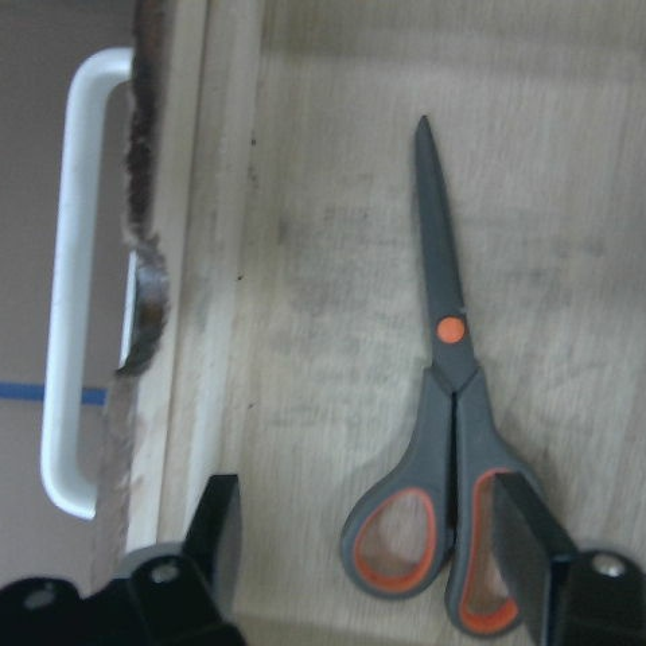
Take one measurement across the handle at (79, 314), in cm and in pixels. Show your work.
Physical span ≈ 15.7 cm
Opposite edges: (64, 510), (101, 51)
Span in the image = √((101 - 64)² + (510 - 51)²) = 460 px
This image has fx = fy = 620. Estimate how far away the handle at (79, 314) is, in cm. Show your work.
Depth = focal length · physical span / span in the image = 620 · 15.7 / 460 = 21.2 cm
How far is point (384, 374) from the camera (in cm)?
23.4
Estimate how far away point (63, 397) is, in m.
0.22
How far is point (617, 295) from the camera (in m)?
0.22
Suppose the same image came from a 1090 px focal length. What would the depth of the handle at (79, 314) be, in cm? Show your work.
Depth = focal length · physical span / span in the image = 1090 · 15.7 / 460 = 37.2 cm
